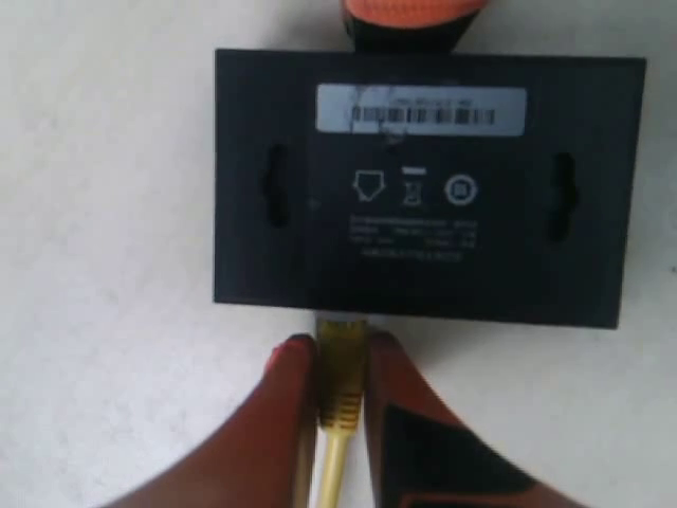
Prompt: Please estimate the real-world length of the white label @ (349, 108), taking its longest visible dimension. Use centimeters. Digits only.
Response: 4.1

